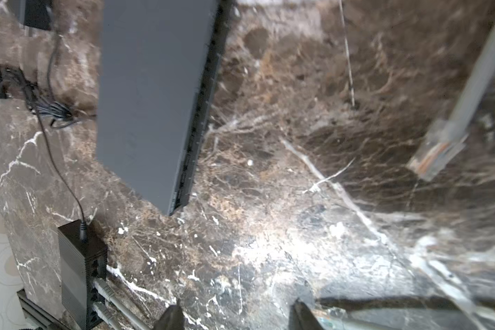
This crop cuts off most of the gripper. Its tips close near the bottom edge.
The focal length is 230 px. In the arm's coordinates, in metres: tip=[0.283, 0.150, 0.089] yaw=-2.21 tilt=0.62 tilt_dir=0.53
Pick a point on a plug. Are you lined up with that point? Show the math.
Plug: pixel (438, 149)
Spot straight below the gripper: (296, 239)
Offset right in the image ≈ 0.061 m
Offset up in the image ≈ 0.062 m
Image right, in the arm's axes = (cos(yaw), sin(yaw)) = (cos(-2.21), sin(-2.21)) = (-0.597, -0.803)
Image up, in the arm's axes = (-sin(yaw), cos(yaw)) = (0.803, -0.597)
Move = offset right * image right + offset up * image up = 0.061 * (-0.597, -0.803) + 0.062 * (0.803, -0.597) = (0.013, -0.086) m
New position = tip + move = (0.283, 0.150) + (0.013, -0.086) = (0.296, 0.064) m
Length of the move = sqrt(0.013^2 + (-0.086)^2) = 0.087 m
Lined up (within 0.02 m)? 0.087 >= 0.02, so no
